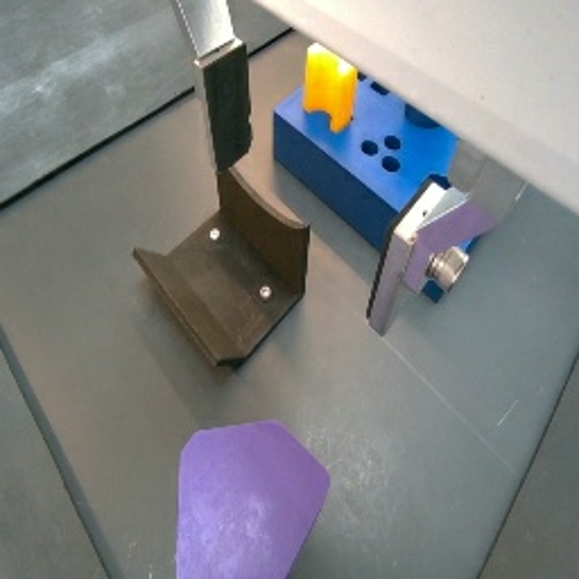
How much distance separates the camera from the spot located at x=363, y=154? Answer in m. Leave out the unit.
0.361
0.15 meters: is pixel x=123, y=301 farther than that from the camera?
Yes.
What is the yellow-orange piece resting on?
the blue block
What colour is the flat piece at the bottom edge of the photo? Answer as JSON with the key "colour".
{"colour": "purple"}
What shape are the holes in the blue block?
round
